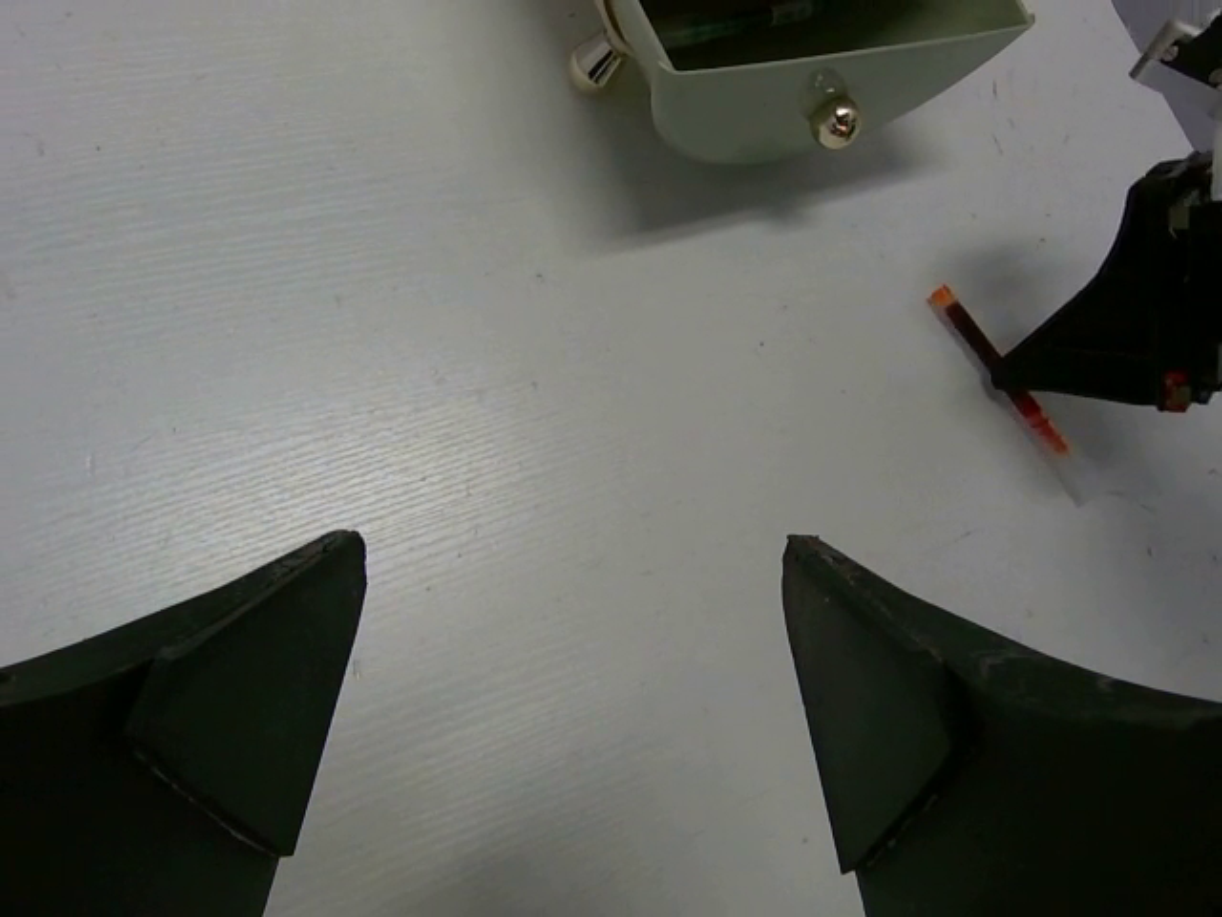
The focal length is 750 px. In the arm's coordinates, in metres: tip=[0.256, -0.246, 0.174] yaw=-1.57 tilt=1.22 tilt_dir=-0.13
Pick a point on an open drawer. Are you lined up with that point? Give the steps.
Open drawer: pixel (802, 85)
Spot straight below the gripper: (447, 629)
Error right in the picture ≈ 0.122 m
Error up in the picture ≈ 0.225 m
Picture right, in the arm's axes = (cos(yaw), sin(yaw)) = (cos(-1.57), sin(-1.57)) = (0.001, -1.000)
Picture up, in the arm's axes = (-sin(yaw), cos(yaw)) = (1.000, 0.001)
Move = error right × picture right + error up × picture up = 0.122 × (0.001, -1.000) + 0.225 × (1.000, 0.001) = (0.225, -0.122) m
New position = tip + move = (0.256, -0.246) + (0.225, -0.122) = (0.481, -0.368) m
Length of the move = √(0.225² + (-0.122)²) = 0.256 m
Lined up (within 0.02 m)? 0.256 ≥ 0.02, so no
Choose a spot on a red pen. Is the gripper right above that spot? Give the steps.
Red pen: pixel (965, 329)
Spot straight below the gripper: (447, 629)
Error right in the picture ≈ 0.271 m
Error up in the picture ≈ 0.172 m
Picture right, in the arm's axes = (cos(yaw), sin(yaw)) = (cos(-1.57), sin(-1.57)) = (0.001, -1.000)
Picture up, in the arm's axes = (-sin(yaw), cos(yaw)) = (1.000, 0.001)
Move = error right × picture right + error up × picture up = 0.271 × (0.001, -1.000) + 0.172 × (1.000, 0.001) = (0.172, -0.271) m
New position = tip + move = (0.256, -0.246) + (0.172, -0.271) = (0.428, -0.517) m
Length of the move = √(0.172² + (-0.271)²) = 0.321 m
Lined up (within 0.02 m)? 0.321 ≥ 0.02, so no
